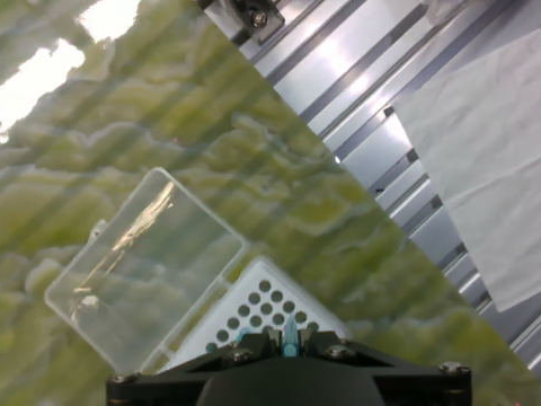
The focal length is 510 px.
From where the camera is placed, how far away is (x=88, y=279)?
0.390 meters

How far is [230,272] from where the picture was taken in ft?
1.270

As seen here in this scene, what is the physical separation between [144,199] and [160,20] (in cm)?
13.7

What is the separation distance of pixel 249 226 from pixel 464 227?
0.167 m

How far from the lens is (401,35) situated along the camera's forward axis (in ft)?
1.294

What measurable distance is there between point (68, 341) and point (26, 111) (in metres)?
0.175

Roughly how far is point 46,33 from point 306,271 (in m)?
0.266

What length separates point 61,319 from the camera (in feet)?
1.281

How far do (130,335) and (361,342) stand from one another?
0.570ft

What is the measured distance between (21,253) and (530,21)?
43.0 cm

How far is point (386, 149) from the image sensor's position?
1.285 ft

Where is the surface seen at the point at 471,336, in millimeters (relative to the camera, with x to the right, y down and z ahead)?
(154, 103, 385)

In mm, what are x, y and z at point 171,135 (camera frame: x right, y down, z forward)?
(-75, -51, 392)

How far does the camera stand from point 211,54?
15.50 inches

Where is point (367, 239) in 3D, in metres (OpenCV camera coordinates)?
(0.075, 0.028, 0.389)

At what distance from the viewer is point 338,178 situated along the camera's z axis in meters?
0.390

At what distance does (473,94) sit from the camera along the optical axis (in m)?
0.391

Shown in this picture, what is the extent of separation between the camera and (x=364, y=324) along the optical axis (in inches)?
15.23
